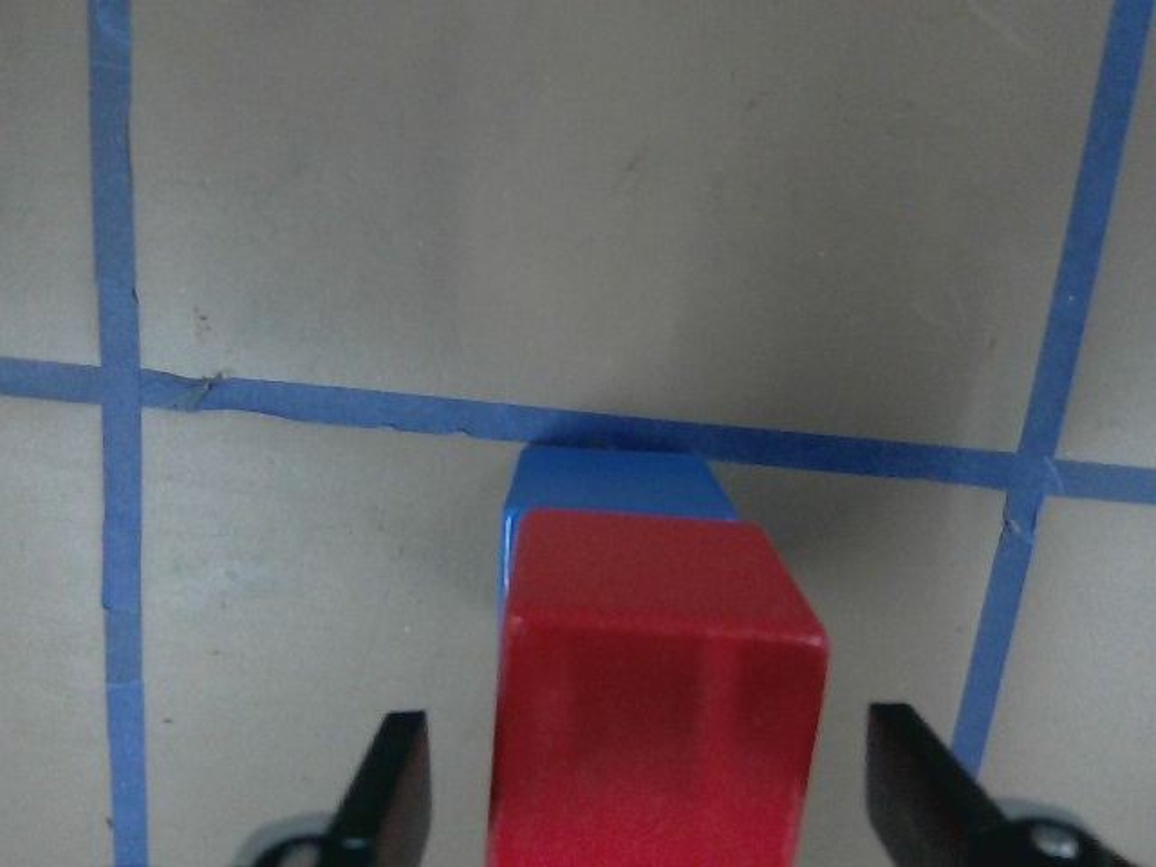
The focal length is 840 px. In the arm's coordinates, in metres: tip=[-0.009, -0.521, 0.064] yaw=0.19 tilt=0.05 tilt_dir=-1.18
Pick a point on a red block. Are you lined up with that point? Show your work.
Red block: pixel (658, 685)
Going straight down, the gripper lands at: (643, 735)
Error right in the picture ≈ 0.000 m
Error up in the picture ≈ 0.025 m
Picture right, in the arm's axes = (cos(yaw), sin(yaw)) = (cos(0.19), sin(0.19)) = (0.982, 0.189)
Picture up, in the arm's axes = (-sin(yaw), cos(yaw)) = (-0.189, 0.982)
Move = error right × picture right + error up × picture up = 0.000 × (0.982, 0.189) + 0.025 × (-0.189, 0.982) = (-0.005, 0.025) m
New position = tip + move = (-0.009, -0.521) + (-0.005, 0.025) = (-0.014, -0.496) m
Length of the move = √((-0.005)² + 0.025²) = 0.025 m
Lined up (within 0.02 m)? 0.025 ≥ 0.02, so no
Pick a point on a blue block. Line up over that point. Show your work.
Blue block: pixel (615, 486)
Going straight down, the gripper lands at: (643, 735)
Error right in the picture ≈ -0.003 m
Error up in the picture ≈ 0.040 m
Picture right, in the arm's axes = (cos(yaw), sin(yaw)) = (cos(0.19), sin(0.19)) = (0.982, 0.189)
Picture up, in the arm's axes = (-sin(yaw), cos(yaw)) = (-0.189, 0.982)
Move = error right × picture right + error up × picture up = -0.003 × (0.982, 0.189) + 0.040 × (-0.189, 0.982) = (-0.011, 0.039) m
New position = tip + move = (-0.009, -0.521) + (-0.011, 0.039) = (-0.020, -0.482) m
Length of the move = √((-0.011)² + 0.039²) = 0.041 m
Lined up to begin with (within 0.02 m)? 0.041 ≥ 0.02, so no
